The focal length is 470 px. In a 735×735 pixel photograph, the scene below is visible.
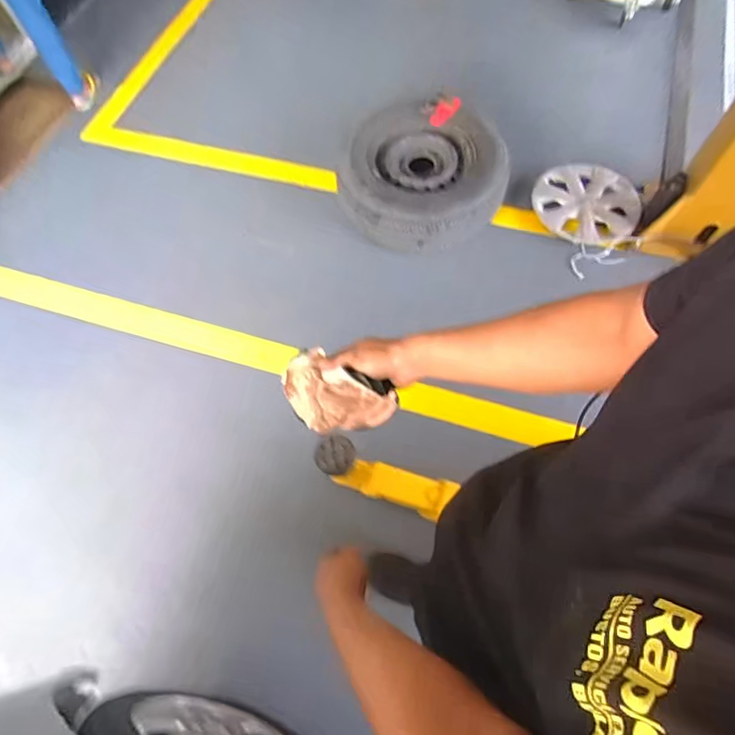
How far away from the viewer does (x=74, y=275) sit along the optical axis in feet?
6.861

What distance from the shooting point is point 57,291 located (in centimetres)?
177.3

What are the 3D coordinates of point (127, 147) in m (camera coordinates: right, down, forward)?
(-1.011, -0.927, 1.974)

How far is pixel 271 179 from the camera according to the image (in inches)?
75.58

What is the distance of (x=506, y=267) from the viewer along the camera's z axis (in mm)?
1784

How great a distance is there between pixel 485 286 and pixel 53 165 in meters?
1.883

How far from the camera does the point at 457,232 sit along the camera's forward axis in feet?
5.477

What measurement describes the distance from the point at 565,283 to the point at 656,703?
176.1cm

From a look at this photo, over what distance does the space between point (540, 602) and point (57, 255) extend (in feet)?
7.802

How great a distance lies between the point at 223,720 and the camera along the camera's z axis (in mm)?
1016

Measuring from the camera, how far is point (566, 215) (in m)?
1.707

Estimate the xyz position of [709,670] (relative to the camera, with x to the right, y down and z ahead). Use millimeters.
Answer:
(124, 110, 171)

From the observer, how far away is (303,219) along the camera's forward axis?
1.937 m

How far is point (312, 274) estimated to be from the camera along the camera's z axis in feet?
6.815

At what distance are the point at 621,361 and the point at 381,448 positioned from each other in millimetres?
952

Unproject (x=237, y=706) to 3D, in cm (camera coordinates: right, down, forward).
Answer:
(-31.3, 81.9, 113.4)

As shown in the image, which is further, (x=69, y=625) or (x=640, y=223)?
(x=640, y=223)

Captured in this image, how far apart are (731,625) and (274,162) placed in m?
2.019

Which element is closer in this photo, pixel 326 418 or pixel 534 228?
pixel 326 418

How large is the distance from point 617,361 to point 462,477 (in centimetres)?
90.9

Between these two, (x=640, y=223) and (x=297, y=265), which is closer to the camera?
(x=640, y=223)

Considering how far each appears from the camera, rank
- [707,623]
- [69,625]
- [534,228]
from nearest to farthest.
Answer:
[707,623] → [69,625] → [534,228]

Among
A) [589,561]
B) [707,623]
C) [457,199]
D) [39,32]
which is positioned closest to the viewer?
[707,623]
